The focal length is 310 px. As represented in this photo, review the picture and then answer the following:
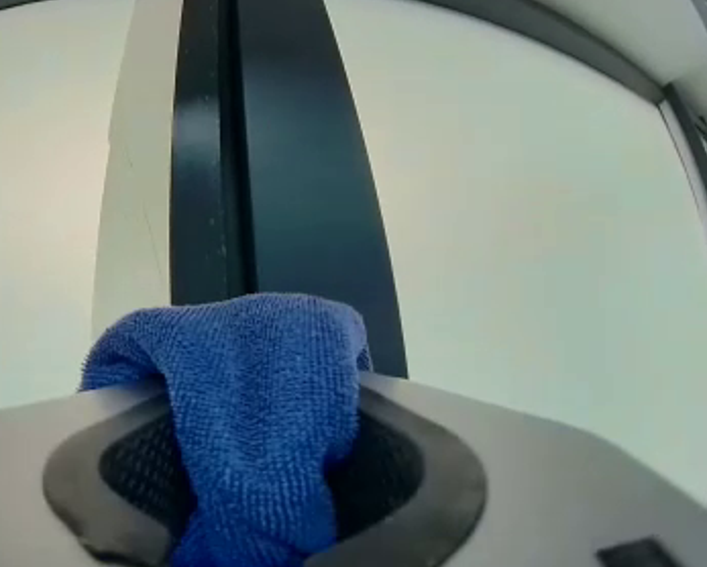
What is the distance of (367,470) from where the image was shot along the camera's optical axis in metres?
0.084

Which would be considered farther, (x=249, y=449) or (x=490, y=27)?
(x=490, y=27)

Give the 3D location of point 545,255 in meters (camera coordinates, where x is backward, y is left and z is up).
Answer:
(-0.411, -0.260, 0.027)

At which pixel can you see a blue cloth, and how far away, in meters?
(245, 433), 0.075 meters

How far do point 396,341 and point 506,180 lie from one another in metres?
0.340

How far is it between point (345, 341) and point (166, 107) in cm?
29.6

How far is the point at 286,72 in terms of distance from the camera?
0.166m

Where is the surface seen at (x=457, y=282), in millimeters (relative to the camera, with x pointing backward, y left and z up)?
(-340, -110, -1)

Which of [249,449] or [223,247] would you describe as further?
[223,247]

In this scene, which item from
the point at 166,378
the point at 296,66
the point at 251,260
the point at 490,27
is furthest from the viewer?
the point at 490,27

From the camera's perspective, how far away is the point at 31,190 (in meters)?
0.174

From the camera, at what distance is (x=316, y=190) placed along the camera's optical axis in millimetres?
162

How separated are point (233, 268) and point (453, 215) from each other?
0.905 feet

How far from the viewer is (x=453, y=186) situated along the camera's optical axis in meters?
0.360

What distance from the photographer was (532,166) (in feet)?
1.440

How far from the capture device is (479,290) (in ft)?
1.152

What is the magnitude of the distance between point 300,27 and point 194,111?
10.4 centimetres

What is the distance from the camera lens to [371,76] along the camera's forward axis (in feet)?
1.120
